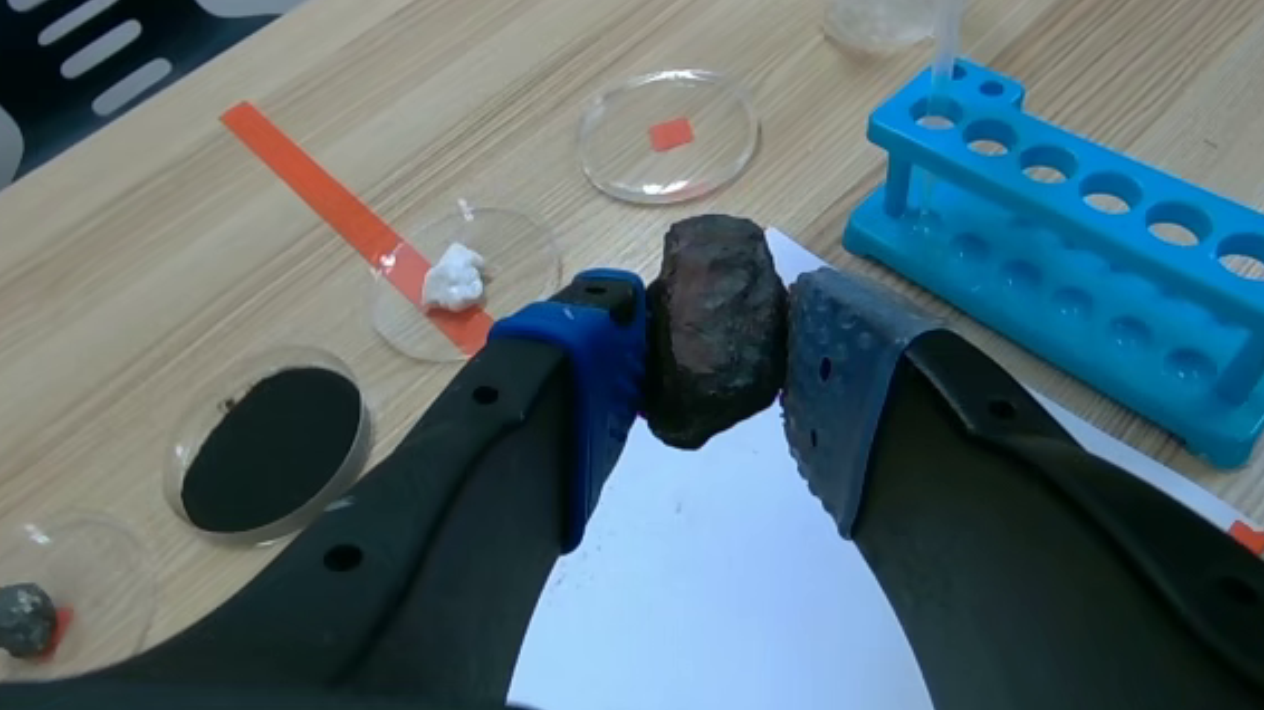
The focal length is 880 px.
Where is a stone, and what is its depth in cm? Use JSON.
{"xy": [715, 295], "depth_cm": 11.9}
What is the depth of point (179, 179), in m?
0.50
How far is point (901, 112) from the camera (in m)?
0.32
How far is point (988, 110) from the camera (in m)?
0.32
